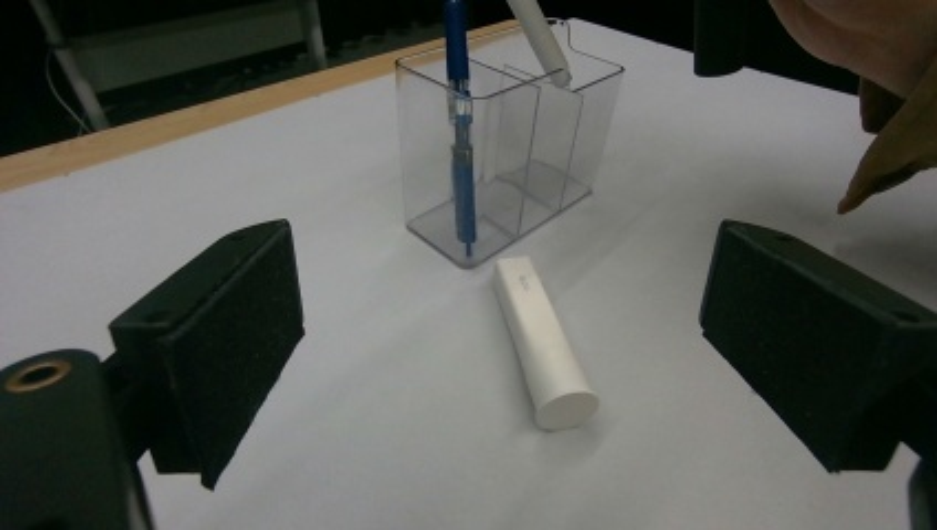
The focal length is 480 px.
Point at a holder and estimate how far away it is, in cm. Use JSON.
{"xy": [542, 122], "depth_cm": 24.6}
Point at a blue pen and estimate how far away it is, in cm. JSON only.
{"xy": [456, 43], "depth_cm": 24.7}
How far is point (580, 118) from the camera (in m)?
0.272
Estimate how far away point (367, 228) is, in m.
0.301
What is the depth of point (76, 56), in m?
1.302
